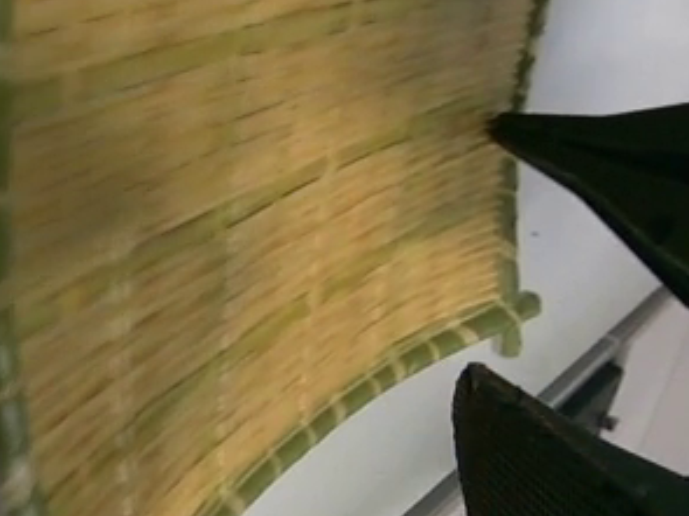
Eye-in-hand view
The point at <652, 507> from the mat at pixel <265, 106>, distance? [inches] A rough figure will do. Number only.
4
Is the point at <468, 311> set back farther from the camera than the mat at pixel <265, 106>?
Yes.
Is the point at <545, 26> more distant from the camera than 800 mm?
No.
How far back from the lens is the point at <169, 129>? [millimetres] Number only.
160
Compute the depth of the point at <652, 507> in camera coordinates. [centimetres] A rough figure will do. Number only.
9
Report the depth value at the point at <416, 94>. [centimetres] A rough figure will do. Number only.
24
